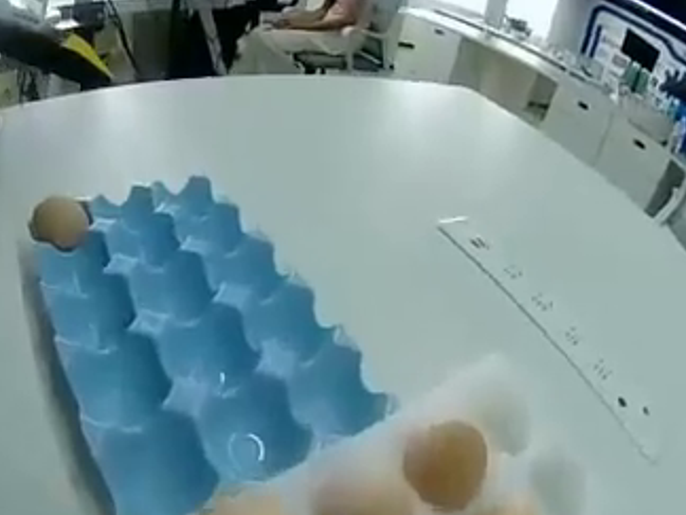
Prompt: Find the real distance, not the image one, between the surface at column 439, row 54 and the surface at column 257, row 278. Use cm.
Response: ~316.8 centimeters.

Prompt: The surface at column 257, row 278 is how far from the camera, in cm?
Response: ~27.3 centimeters.

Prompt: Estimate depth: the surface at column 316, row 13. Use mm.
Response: ~2093 millimeters.

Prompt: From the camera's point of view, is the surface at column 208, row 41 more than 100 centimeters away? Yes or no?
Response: Yes.

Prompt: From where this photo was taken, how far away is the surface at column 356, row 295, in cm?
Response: ~32.2 centimeters.

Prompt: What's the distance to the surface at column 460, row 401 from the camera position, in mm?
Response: ~226 millimeters.

